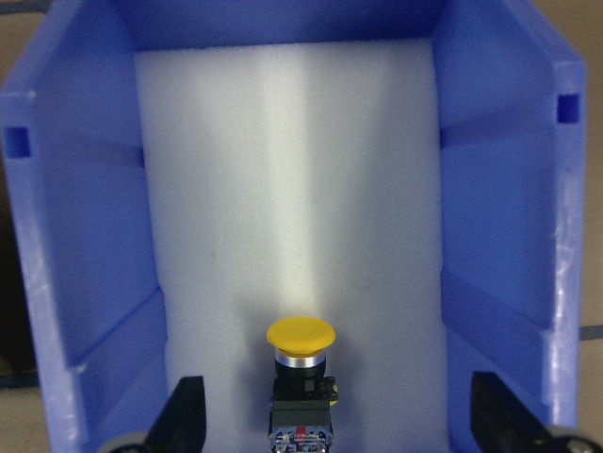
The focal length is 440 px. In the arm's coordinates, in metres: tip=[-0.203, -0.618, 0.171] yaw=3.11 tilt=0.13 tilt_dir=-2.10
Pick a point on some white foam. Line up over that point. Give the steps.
White foam: at (292, 156)
Spot straight below the gripper: (315, 329)
Error right in the image ≈ -0.010 m
Error up in the image ≈ 0.100 m
Image right, in the arm's axes = (cos(yaw), sin(yaw)) = (cos(3.11), sin(3.11)) = (-1.000, 0.032)
Image up, in the arm's axes = (-sin(yaw), cos(yaw)) = (-0.032, -1.000)
Move = error right * image right + error up * image up = -0.010 * (-1.000, 0.032) + 0.100 * (-0.032, -1.000) = (0.007, -0.100) m
Goal = tip + move = (-0.203, -0.618) + (0.007, -0.100) = (-0.196, -0.718) m
Length of the move = sqrt(0.007^2 + (-0.100)^2) = 0.100 m
Lined up already (within 0.02 m)? 0.100 >= 0.02, so no
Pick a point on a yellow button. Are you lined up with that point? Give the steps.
Yellow button: at (302, 337)
Spot straight below the gripper: (315, 329)
Error right in the image ≈ -0.008 m
Error up in the image ≈ -0.003 m
Image right, in the arm's axes = (cos(yaw), sin(yaw)) = (cos(3.11), sin(3.11)) = (-1.000, 0.032)
Image up, in the arm's axes = (-sin(yaw), cos(yaw)) = (-0.032, -1.000)
Move = error right * image right + error up * image up = -0.008 * (-1.000, 0.032) + (-0.003) * (-0.032, -1.000) = (0.008, 0.003) m
Goal = tip + move = (-0.203, -0.618) + (0.008, 0.003) = (-0.195, -0.615) m
Length of the move = sqrt(0.008^2 + 0.003^2) = 0.009 m
Lined up (within 0.02 m)? 0.009 < 0.02, so yes
